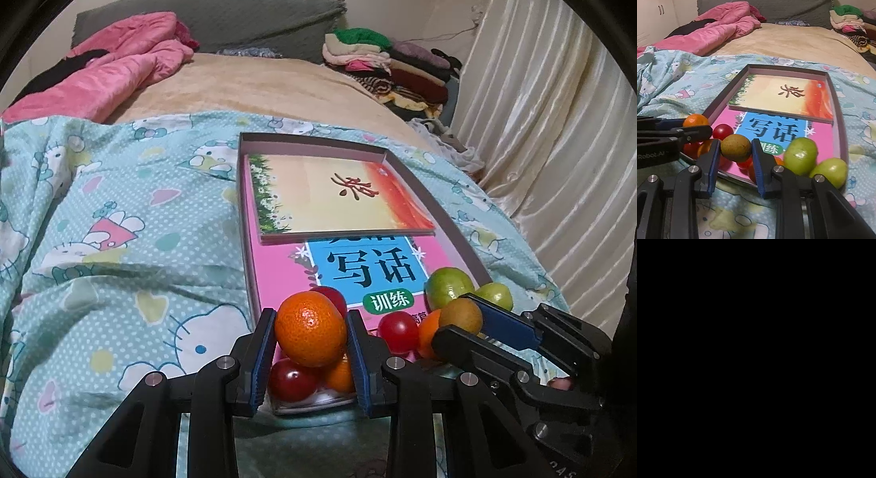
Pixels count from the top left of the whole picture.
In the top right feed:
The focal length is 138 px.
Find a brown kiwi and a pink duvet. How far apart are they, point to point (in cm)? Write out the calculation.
Brown kiwi: at (735, 147), depth ≈ 10.8 cm
Pink duvet: at (720, 29), depth ≈ 74.7 cm
Difference in the image plane ≈ 52.5 cm
Depth difference = 74.7 - 10.8 = 63.9 cm
Total distance = √(difference in the image plane² + depth difference²) = √(52.5² + 63.9²) = 82.7 cm
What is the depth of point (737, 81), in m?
0.323
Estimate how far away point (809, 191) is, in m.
0.060
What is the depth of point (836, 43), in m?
0.622
